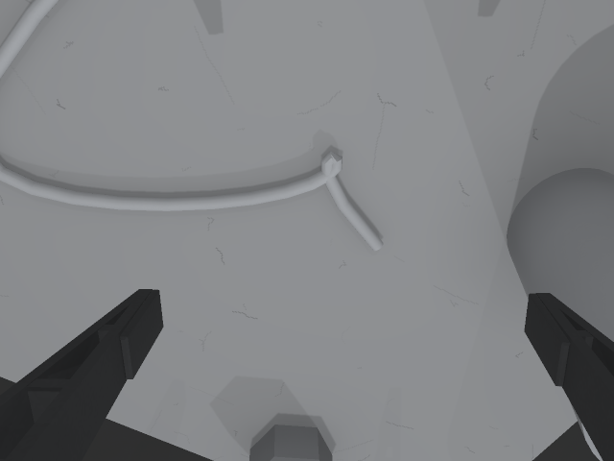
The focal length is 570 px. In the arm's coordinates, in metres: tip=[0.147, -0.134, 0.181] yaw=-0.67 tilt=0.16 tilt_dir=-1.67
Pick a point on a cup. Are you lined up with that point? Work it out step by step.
Cup: at (599, 258)
Spot straight below the gripper: (320, 151)
Offset right in the picture ≈ 0.084 m
Offset up in the picture ≈ -0.013 m
Picture right, in the arm's axes = (cos(yaw), sin(yaw)) = (cos(-0.67), sin(-0.67)) = (0.784, -0.621)
Picture up, in the arm's axes = (-sin(yaw), cos(yaw)) = (0.621, 0.784)
Move = offset right × picture right + offset up × picture up = 0.084 × (0.784, -0.621) + (-0.013) × (0.621, 0.784) = (0.058, -0.062) m
Goal = tip + move = (0.147, -0.134) + (0.058, -0.062) = (0.205, -0.196) m
Length of the move = √(0.058² + (-0.062)²) = 0.085 m
Lined up (within 0.02 m)? 0.085 ≥ 0.02, so no
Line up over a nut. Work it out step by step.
Nut: at (291, 453)
Spot straight below the gripper: (320, 151)
Offset right in the picture ≈ -0.017 m
Offset up in the picture ≈ -0.150 m
Picture right, in the arm's axes = (cos(yaw), sin(yaw)) = (cos(-0.67), sin(-0.67)) = (0.784, -0.621)
Picture up, in the arm's axes = (-sin(yaw), cos(yaw)) = (0.621, 0.784)
Move = offset right × picture right + offset up × picture up = -0.017 × (0.784, -0.621) + (-0.150) × (0.621, 0.784) = (-0.106, -0.107) m
Goal = tip + move = (0.147, -0.134) + (-0.106, -0.107) = (0.041, -0.241) m
Length of the move = √((-0.106)² + (-0.107)²) = 0.151 m
Already lined up (within 0.02 m)? 0.151 ≥ 0.02, so no
